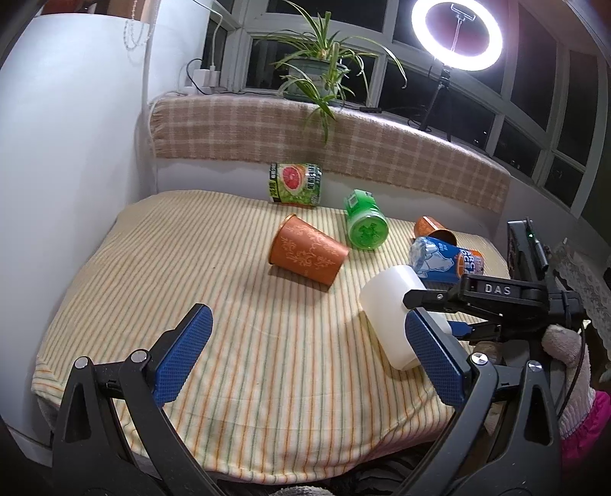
- Of the spot at pixel column 332, row 147 and the spot at pixel column 372, row 379, which sits deeper in the scene?
A) the spot at pixel column 372, row 379
B) the spot at pixel column 332, row 147
- B
- distance from camera to the spot at pixel column 406, row 134?
A) 1223 mm
B) 423 mm
C) 719 mm
D) 2081 mm
- B
- Which is nearer to us in this shot, the spot at pixel column 346, row 267 or the spot at pixel column 249, row 321?
A) the spot at pixel column 346, row 267
B) the spot at pixel column 249, row 321
- B
- Is the spot at pixel column 194, row 414 at a shallower depth than the spot at pixel column 455, row 80?
A) No
B) Yes
- B
- how far is the spot at pixel column 332, row 147 from the spot at pixel column 455, row 80 in real life
A) 1166 mm
B) 2141 mm
- A
